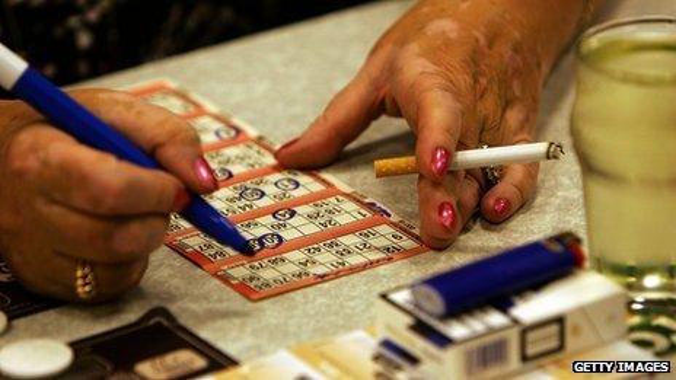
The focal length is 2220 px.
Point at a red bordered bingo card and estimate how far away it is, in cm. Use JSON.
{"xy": [277, 211], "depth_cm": 99.8}
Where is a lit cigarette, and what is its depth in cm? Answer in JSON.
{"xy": [477, 157], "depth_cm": 96.0}
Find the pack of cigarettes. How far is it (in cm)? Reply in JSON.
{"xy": [500, 328], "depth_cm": 80.2}
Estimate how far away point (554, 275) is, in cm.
83.3
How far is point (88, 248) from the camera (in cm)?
89.5
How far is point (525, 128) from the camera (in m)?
1.059
